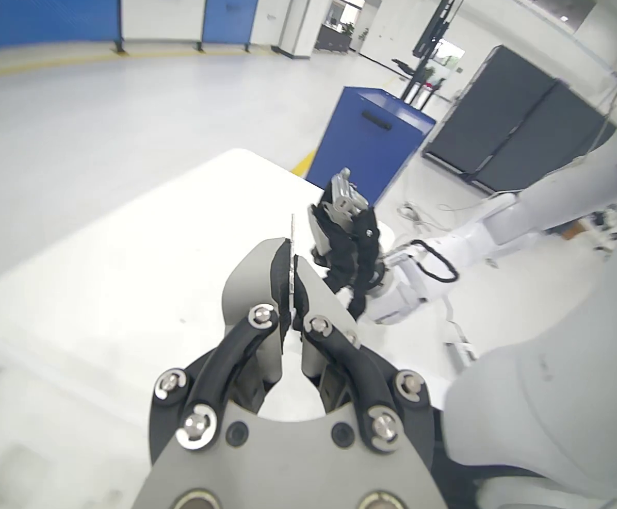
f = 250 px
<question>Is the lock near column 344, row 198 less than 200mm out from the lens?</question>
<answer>no</answer>
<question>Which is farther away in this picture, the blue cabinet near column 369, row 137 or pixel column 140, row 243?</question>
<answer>the blue cabinet near column 369, row 137</answer>
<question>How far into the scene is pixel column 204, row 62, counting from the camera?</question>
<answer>around 3198mm</answer>
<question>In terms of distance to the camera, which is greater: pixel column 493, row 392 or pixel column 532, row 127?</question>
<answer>pixel column 532, row 127</answer>
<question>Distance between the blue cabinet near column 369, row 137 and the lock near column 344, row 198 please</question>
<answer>around 1027mm</answer>
